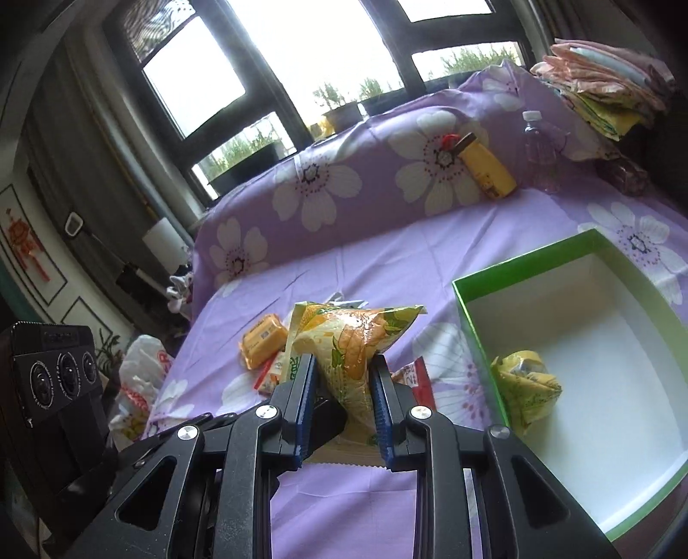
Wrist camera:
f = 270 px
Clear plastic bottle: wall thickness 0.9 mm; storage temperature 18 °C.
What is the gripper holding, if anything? A shiny food packet
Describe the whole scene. A robot gripper works over a surface covered with a purple sheet printed with large white flowers. Several small packages lie on the sheet, with an open box with a green rim on the right. Behind them is a window with potted plants on the sill, and a pile of folded fabric sits at the upper right.
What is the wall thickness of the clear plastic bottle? The wall thickness of the clear plastic bottle is 0.9 mm.
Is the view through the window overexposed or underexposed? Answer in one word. Overexposed
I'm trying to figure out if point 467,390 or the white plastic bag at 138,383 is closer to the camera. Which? point 467,390
